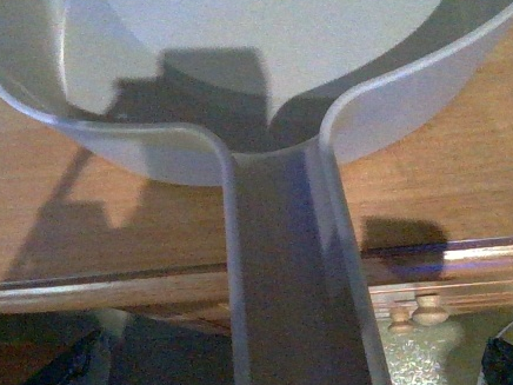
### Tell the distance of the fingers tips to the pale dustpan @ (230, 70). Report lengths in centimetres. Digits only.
15.3

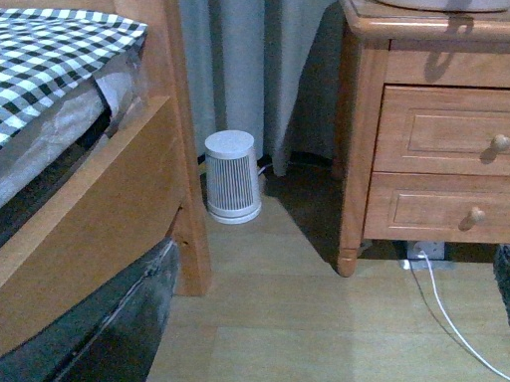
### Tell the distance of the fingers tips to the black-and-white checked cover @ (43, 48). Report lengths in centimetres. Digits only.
39.1

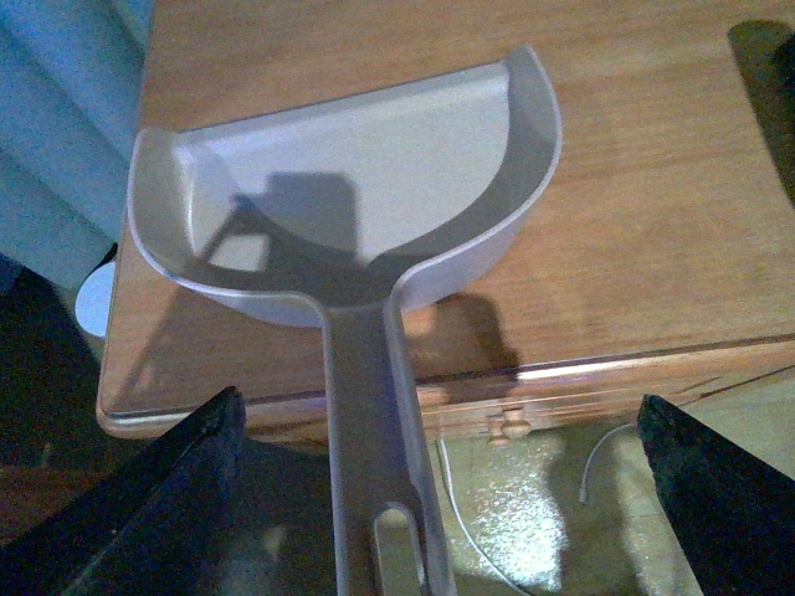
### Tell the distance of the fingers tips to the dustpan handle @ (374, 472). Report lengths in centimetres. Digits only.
6.9

